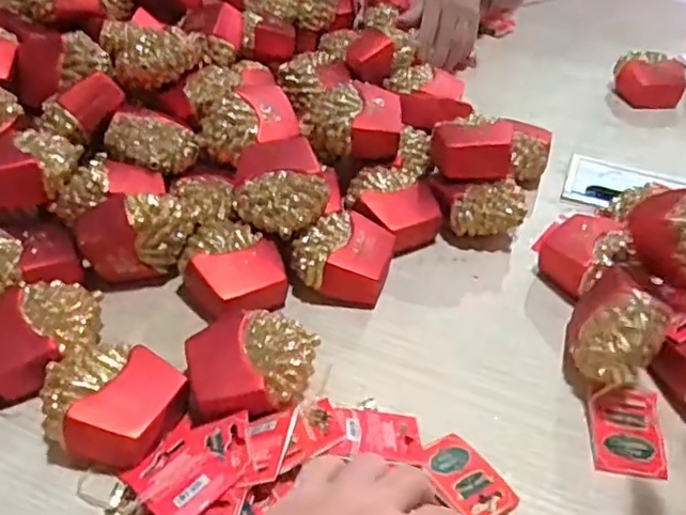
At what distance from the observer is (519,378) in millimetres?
461

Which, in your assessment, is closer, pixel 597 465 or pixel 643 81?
pixel 597 465

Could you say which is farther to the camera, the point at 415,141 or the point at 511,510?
the point at 415,141

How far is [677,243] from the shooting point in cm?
43.6

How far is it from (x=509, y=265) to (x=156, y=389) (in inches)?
12.13

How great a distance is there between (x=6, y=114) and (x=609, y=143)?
584mm

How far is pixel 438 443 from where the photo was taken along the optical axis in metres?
0.407

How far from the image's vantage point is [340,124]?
0.561 metres

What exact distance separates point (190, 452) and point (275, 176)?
21.6 cm

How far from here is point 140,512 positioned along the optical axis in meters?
0.360

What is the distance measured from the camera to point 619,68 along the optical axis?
762mm

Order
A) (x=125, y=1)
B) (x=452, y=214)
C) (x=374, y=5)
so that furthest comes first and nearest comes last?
(x=374, y=5), (x=125, y=1), (x=452, y=214)

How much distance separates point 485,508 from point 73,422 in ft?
0.810

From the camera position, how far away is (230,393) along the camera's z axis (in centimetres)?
39.8

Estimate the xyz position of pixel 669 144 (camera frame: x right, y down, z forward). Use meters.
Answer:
(0.352, -0.122, 0.691)

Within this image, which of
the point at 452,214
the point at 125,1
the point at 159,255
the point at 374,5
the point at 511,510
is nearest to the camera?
the point at 511,510

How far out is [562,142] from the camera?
0.683 metres

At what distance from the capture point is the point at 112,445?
1.225 feet

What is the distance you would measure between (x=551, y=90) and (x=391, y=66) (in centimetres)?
21.7

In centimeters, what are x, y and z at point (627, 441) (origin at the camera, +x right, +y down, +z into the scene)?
(18.5, 12.0, 41.7)

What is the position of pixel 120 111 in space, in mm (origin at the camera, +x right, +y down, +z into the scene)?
(-186, -122, 534)

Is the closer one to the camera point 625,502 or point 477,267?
point 625,502

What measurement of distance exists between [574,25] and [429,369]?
692 mm
